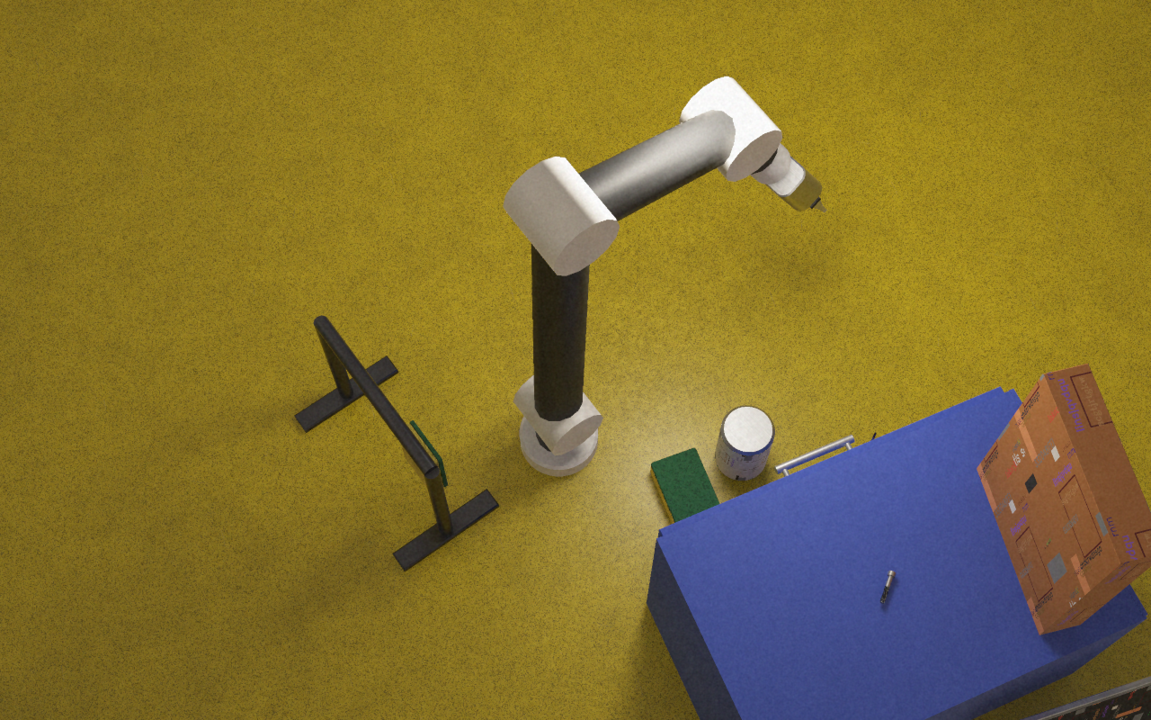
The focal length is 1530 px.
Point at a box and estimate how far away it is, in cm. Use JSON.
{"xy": [1067, 500], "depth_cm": 160.9}
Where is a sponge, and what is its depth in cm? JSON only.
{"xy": [683, 484], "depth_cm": 213.7}
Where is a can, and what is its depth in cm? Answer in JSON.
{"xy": [744, 443], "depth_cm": 207.8}
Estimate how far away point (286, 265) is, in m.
2.312
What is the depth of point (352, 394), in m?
2.213
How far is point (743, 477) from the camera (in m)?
2.154
